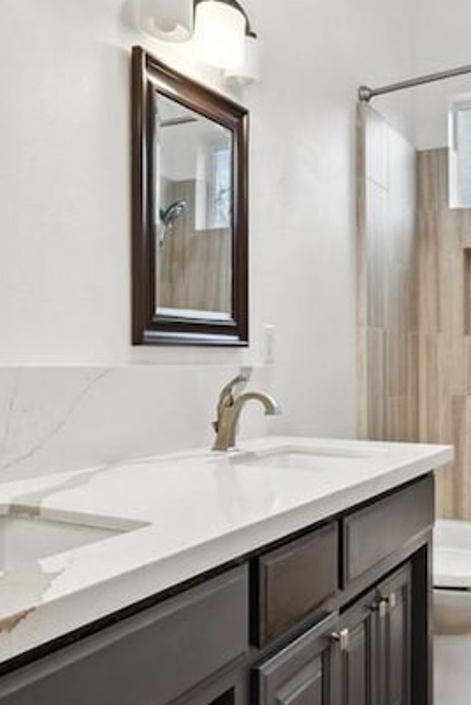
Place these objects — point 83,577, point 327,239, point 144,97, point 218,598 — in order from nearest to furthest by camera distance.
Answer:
point 83,577 < point 218,598 < point 144,97 < point 327,239

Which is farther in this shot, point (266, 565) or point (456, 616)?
point (456, 616)

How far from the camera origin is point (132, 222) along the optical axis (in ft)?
5.77

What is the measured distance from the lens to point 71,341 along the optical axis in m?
1.57

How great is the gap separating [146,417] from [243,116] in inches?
37.0

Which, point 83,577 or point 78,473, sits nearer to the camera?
point 83,577

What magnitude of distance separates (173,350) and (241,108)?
74cm

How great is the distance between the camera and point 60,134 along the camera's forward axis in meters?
1.57

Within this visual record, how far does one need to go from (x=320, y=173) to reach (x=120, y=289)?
4.14 feet

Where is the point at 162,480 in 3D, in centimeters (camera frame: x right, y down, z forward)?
(-13, 23, 141)

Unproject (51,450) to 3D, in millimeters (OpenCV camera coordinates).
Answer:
(-344, 185, 1457)

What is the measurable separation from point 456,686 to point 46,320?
1.64 meters

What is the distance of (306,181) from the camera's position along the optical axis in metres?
2.65

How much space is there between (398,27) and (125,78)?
2.21 metres

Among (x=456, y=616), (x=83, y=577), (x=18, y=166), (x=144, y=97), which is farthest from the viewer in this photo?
(x=456, y=616)

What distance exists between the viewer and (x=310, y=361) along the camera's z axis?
2.62m

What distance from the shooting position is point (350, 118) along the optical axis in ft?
9.90

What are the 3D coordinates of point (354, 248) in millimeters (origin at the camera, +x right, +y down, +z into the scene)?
(437, -381, 3012)

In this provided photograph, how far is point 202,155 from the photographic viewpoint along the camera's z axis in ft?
6.66

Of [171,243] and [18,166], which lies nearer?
[18,166]

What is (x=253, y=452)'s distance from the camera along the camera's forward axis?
6.38ft

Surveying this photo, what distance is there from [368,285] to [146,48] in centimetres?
148

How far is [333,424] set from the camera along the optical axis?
2750mm
